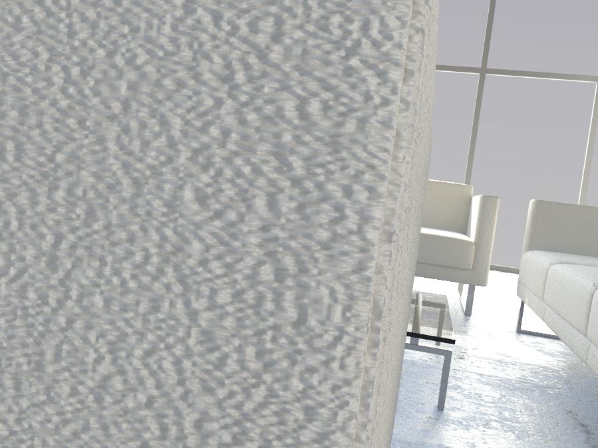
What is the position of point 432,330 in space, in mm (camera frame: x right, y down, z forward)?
(344, 273, 1525)

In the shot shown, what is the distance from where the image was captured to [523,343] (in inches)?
94.8

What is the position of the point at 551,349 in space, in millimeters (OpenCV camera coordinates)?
(1000, 497, 2360)

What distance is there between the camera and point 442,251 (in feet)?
9.41

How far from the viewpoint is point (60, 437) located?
0.58 ft

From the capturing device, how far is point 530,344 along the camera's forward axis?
2.40 m

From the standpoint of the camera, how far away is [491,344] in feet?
7.58

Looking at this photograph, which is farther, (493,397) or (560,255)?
(560,255)

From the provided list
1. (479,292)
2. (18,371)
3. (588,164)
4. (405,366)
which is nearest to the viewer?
(18,371)

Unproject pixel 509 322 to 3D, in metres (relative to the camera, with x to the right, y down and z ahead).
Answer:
(1.01, 0.47, 2.85)

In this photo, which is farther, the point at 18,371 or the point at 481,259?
the point at 481,259

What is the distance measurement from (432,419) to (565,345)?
1298 mm

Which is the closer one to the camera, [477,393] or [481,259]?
[477,393]

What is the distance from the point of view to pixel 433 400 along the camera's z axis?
1557 mm

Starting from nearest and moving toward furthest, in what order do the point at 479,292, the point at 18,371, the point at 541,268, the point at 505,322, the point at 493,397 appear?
the point at 18,371
the point at 493,397
the point at 541,268
the point at 505,322
the point at 479,292

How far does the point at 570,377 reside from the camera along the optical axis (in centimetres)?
197

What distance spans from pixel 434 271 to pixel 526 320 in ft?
1.73

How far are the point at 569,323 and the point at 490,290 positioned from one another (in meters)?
2.31

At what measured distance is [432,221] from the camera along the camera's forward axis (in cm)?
347

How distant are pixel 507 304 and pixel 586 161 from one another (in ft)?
7.67

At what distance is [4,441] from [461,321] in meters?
2.69

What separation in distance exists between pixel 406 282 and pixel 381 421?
11 centimetres

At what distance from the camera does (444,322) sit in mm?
1651
